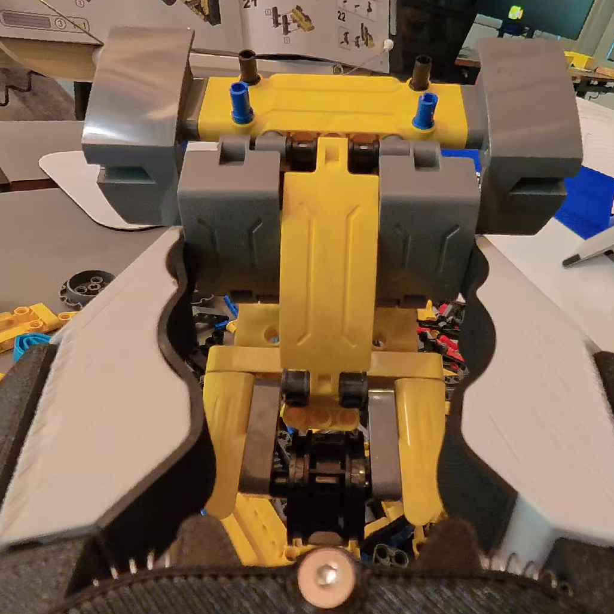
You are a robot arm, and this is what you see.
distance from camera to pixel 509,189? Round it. Around 13 cm
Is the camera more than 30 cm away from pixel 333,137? No
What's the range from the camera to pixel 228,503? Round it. Around 13 cm
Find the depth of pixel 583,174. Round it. Around 48 cm
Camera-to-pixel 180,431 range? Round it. Around 8 cm
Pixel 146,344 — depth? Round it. Around 9 cm
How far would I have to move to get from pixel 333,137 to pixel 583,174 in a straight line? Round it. Around 46 cm
